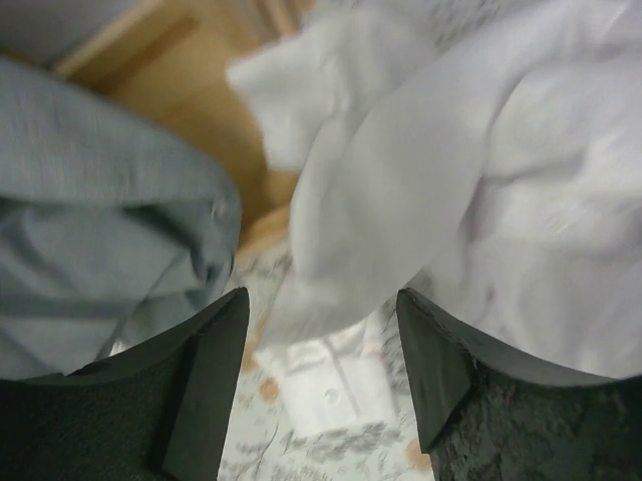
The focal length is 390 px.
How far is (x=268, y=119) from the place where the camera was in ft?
0.930

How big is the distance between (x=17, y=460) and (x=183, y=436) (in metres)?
0.043

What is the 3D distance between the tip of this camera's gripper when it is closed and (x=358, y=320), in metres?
0.088

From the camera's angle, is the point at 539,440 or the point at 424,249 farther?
the point at 424,249

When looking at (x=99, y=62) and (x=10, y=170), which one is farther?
(x=99, y=62)

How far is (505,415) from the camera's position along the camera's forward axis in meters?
0.061

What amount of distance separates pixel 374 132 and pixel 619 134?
126 millimetres

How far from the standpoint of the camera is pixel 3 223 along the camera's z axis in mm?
218

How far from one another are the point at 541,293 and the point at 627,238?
51 mm

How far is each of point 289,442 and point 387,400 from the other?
101 mm

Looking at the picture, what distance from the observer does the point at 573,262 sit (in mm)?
219

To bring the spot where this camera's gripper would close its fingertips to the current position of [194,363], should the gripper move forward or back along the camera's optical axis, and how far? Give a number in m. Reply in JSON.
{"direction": "back", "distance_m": 0.060}

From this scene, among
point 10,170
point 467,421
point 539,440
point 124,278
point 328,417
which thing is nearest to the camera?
point 539,440

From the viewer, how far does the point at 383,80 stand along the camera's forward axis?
0.228 meters

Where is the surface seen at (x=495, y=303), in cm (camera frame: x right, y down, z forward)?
(10.0, 3.4, 23.0)

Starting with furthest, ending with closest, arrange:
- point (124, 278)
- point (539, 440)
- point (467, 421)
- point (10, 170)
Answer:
point (124, 278) > point (10, 170) > point (467, 421) > point (539, 440)

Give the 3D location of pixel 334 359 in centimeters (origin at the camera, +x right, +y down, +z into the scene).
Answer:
(0.9, 9.9, 34.1)

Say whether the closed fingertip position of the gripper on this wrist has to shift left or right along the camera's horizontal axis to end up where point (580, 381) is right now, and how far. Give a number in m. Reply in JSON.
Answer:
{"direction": "right", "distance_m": 0.041}

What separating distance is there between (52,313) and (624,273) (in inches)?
12.55

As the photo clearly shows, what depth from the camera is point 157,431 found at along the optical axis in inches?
2.78

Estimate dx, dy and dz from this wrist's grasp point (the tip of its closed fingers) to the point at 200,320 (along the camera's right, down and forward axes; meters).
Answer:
(-0.034, 0.002, -0.042)

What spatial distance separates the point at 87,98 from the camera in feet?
0.742

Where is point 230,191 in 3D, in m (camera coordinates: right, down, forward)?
(-0.062, -0.035, 0.260)

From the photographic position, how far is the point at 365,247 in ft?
0.773

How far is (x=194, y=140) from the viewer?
373 mm

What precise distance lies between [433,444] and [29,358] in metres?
0.217
